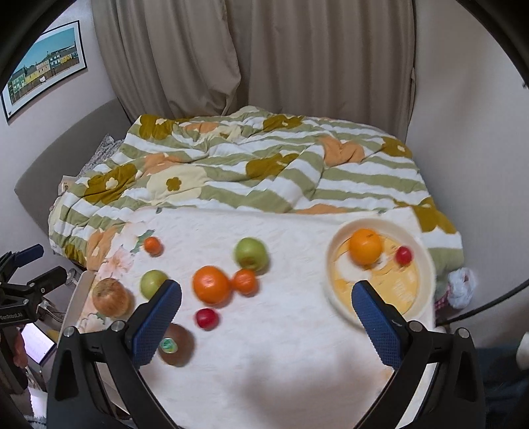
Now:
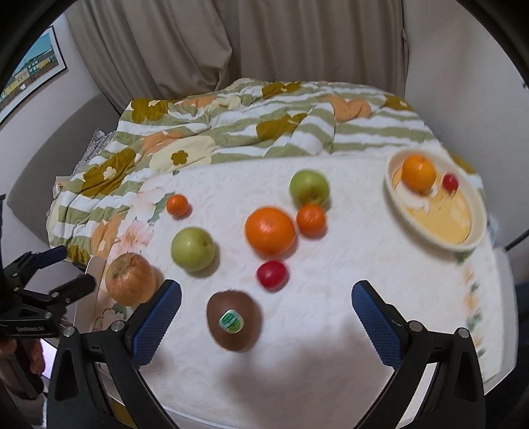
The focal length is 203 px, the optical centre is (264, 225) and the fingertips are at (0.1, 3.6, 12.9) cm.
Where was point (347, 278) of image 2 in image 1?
[264, 334]
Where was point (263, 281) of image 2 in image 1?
[198, 322]
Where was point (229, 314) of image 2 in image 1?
[166, 340]
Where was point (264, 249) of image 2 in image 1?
[202, 299]
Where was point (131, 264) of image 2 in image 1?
[111, 288]
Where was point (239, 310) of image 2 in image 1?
[175, 339]
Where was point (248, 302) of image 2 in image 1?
[184, 334]
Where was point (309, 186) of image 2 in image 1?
[246, 255]
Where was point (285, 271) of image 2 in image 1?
[217, 318]
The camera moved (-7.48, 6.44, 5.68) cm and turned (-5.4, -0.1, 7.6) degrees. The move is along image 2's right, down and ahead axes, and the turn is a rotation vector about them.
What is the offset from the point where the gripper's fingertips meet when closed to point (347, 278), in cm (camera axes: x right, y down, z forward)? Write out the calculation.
In image 1: (264, 334)
Lens distortion: too large to triangulate
Depth: about 21.0 cm
Right of the camera: about 9.4 cm
Down from the camera: about 6.0 cm
Offset = (right, down, depth) - fingertips = (9.4, 6.0, 21.0) - (0.1, 3.6, 12.9) = (9.3, 2.4, 8.1) cm
Between the fingers? no
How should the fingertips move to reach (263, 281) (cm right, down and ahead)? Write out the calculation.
In image 1: (198, 322)
Lens distortion: too large to triangulate
Depth: about 20.7 cm
Right of the camera: about -0.2 cm
Down from the camera: about 5.9 cm
Offset = (right, down, depth) - fingertips = (-0.2, 5.9, 20.7) - (0.1, 3.6, 12.9) = (-0.3, 2.3, 7.8) cm
Between the fingers? no
